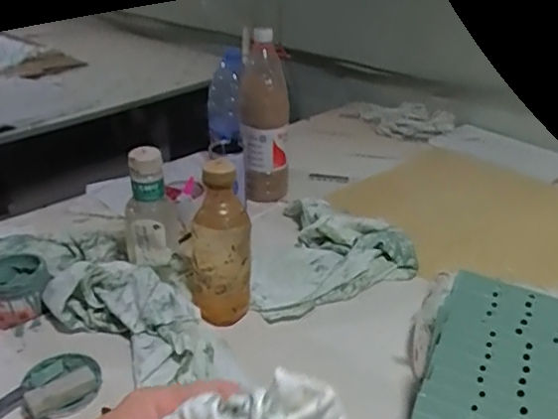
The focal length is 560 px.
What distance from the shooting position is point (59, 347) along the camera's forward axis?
707mm

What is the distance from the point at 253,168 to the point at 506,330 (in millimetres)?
627

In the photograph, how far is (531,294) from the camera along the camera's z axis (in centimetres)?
57.4

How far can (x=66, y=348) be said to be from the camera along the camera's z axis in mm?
712

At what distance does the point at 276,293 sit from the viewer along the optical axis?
77.8 centimetres

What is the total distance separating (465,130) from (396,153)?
16.7 cm

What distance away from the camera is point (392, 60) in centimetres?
169.4

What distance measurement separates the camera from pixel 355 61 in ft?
5.409

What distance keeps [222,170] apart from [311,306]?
0.236 metres

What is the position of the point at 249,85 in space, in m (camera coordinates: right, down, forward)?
(-0.049, -0.208, 0.949)

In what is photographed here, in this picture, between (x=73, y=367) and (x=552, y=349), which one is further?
(x=73, y=367)

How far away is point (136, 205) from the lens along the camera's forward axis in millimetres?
736

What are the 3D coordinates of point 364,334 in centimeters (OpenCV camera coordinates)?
(11.6, 16.9, 76.6)

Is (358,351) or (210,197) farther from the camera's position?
(358,351)

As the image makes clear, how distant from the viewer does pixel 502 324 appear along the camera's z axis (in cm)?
53.0

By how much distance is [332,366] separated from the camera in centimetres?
73.9

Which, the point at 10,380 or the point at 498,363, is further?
the point at 10,380

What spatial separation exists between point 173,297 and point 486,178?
58.1 centimetres

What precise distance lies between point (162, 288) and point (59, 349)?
0.487 feet

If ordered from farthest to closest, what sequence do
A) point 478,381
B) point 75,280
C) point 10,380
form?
point 75,280
point 10,380
point 478,381

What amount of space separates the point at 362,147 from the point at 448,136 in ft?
0.648

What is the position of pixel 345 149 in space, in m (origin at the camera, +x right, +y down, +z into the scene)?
(0.148, -0.135, 1.267)

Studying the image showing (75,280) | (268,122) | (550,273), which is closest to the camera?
(75,280)
